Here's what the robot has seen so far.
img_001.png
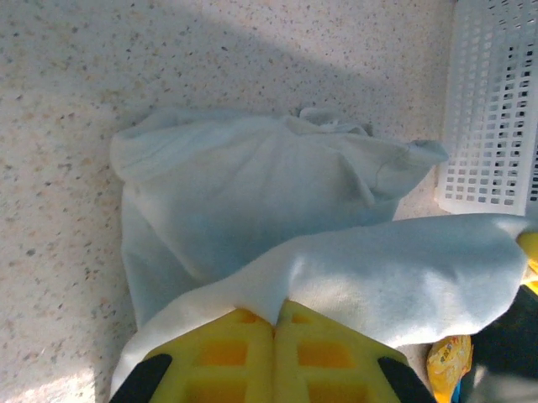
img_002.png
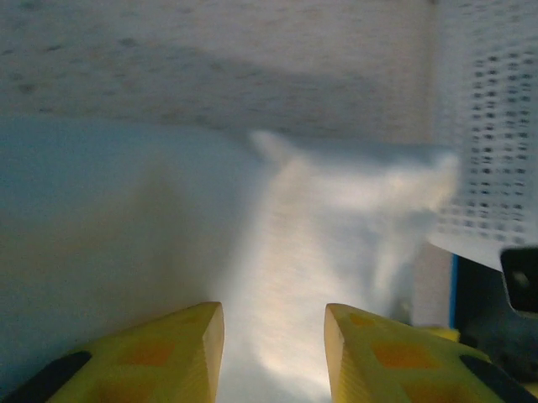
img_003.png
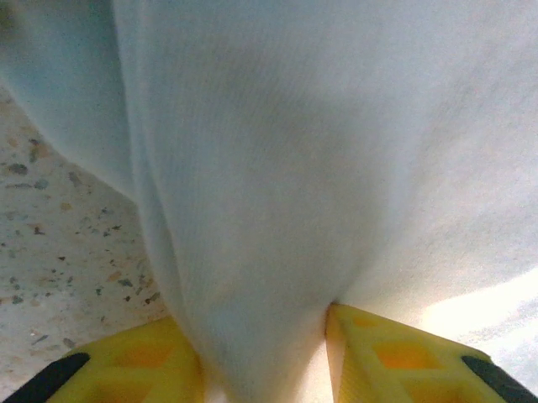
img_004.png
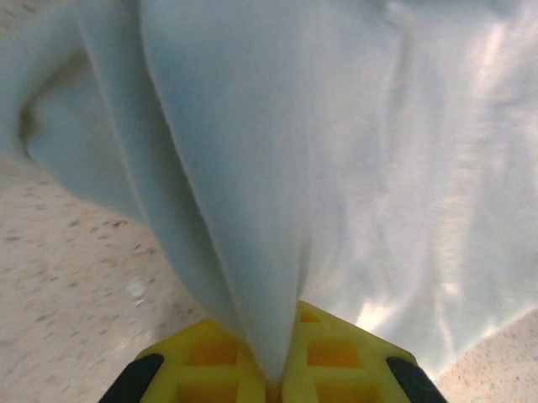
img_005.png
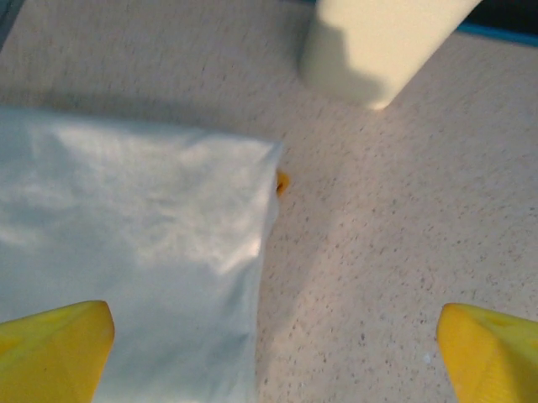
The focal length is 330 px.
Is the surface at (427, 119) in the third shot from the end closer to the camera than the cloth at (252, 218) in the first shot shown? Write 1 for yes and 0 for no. 1
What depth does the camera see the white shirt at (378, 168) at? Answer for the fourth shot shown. 16.3 centimetres
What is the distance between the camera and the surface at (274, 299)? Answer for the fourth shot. 8.0 centimetres
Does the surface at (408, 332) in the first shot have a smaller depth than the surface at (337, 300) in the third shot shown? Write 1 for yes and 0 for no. 0
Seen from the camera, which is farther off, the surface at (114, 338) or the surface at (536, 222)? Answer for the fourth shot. the surface at (536, 222)
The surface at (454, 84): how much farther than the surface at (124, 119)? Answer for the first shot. 23.7 centimetres
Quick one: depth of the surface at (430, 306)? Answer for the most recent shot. 31.4 centimetres
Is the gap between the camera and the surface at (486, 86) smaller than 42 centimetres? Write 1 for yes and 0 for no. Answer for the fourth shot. 1
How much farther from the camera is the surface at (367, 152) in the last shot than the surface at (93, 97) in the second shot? 25.5 centimetres
